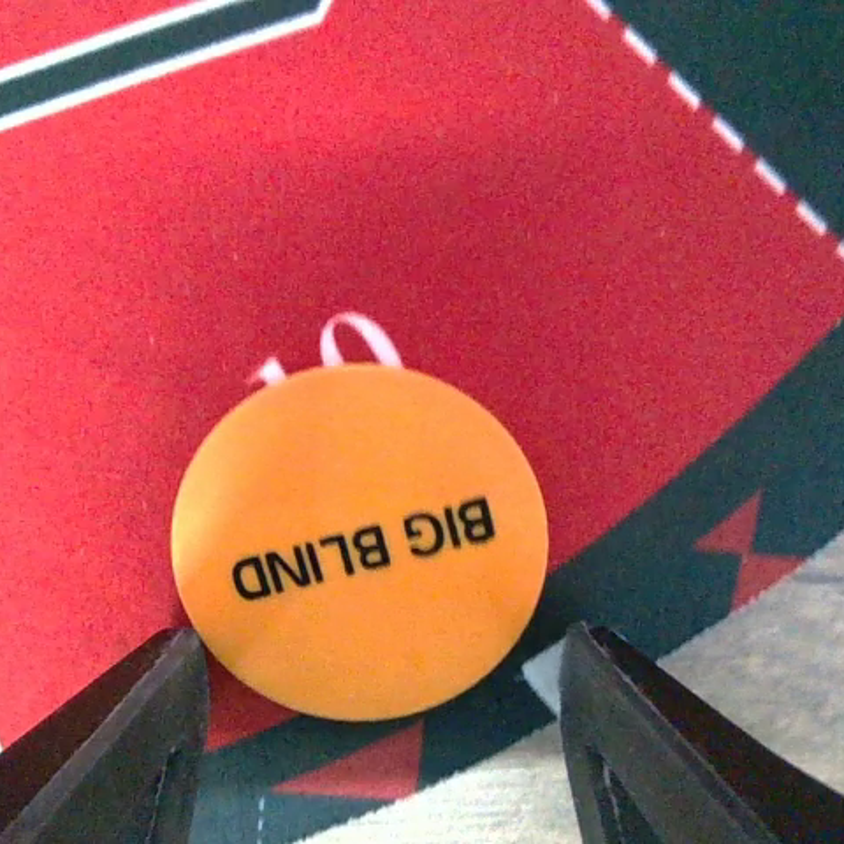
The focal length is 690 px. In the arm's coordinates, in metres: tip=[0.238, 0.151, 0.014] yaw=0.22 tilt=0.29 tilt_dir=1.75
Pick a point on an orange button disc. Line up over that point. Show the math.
Orange button disc: pixel (361, 537)
Where the gripper would land: (384, 669)
Gap right in the image ≈ -0.002 m
Gap up in the image ≈ 0.021 m
Image right, in the arm's axes = (cos(yaw), sin(yaw)) = (cos(0.22), sin(0.22)) = (0.976, 0.218)
Image up, in the arm's axes = (-sin(yaw), cos(yaw)) = (-0.218, 0.976)
Move = gap right × image right + gap up × image up = -0.002 × (0.976, 0.218) + 0.021 × (-0.218, 0.976) = (-0.007, 0.020) m
Target = tip + move = (0.238, 0.151) + (-0.007, 0.020) = (0.231, 0.171) m
Length of the move = √((-0.007)² + 0.020²) = 0.021 m
Lined up before the move (within 0.02 m)? 0.021 ≥ 0.02, so no
